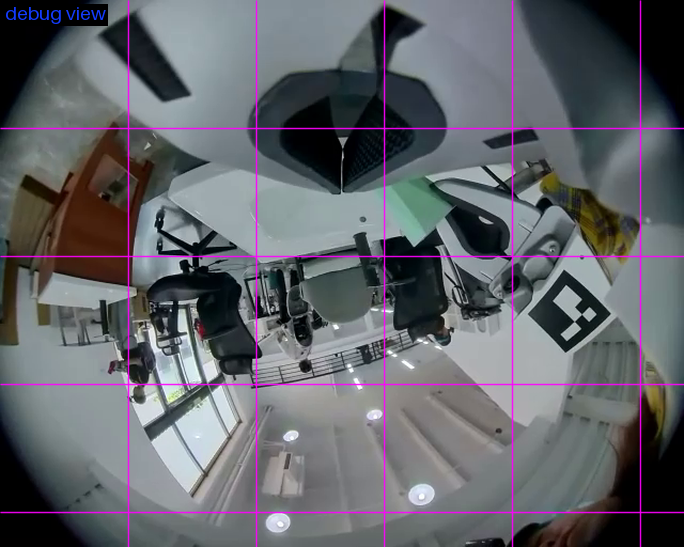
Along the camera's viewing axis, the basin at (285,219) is 33 cm out.
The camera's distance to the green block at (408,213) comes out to 15 cm.
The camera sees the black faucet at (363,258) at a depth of 51 cm.
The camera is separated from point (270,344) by 554 cm.
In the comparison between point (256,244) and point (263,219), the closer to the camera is point (263,219).
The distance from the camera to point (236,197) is 21 cm.
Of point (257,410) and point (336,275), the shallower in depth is point (336,275).
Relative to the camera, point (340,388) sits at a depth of 536 cm.
